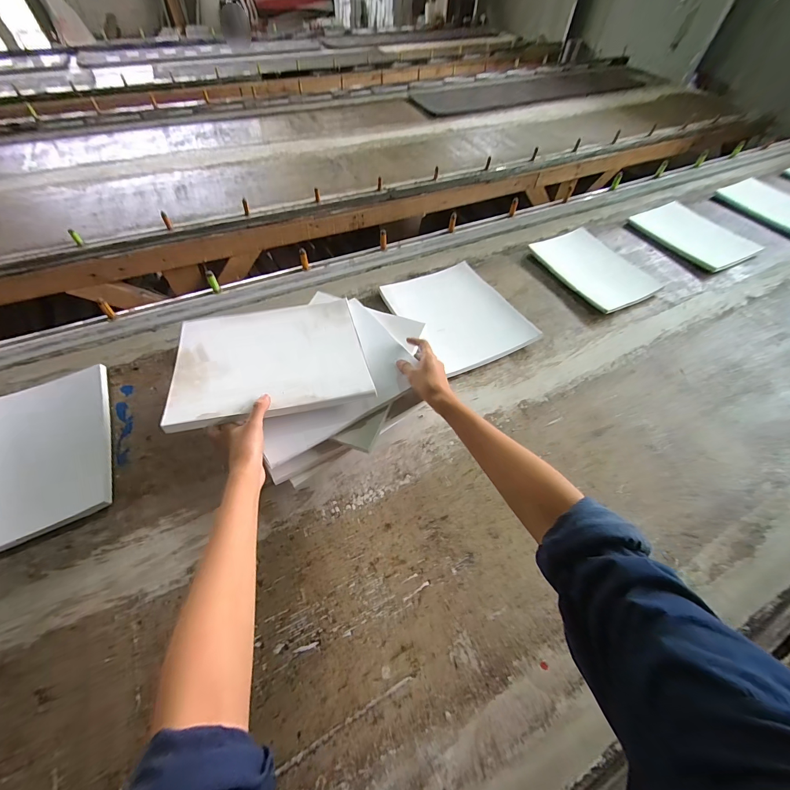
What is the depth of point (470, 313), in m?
0.677
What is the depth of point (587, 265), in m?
0.789
